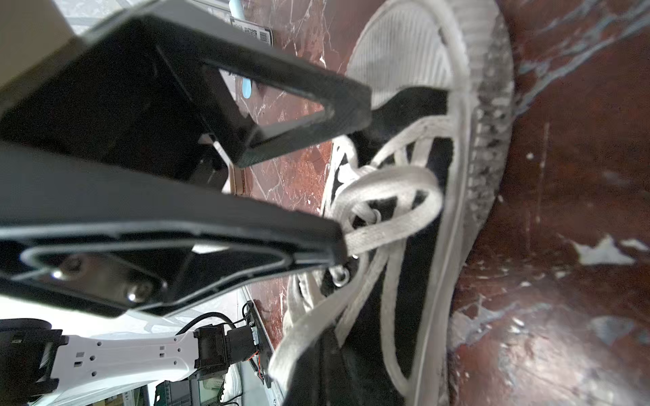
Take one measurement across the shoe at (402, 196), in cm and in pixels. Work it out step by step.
Actual span ≈ 8.3 cm
Edge pixels: (327, 179), (486, 217)
Span in pixels = sqrt((486 - 327)^2 + (217 - 179)^2) = 163 px
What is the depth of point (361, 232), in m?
0.089
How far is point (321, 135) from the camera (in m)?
0.093
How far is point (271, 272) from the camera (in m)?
0.066
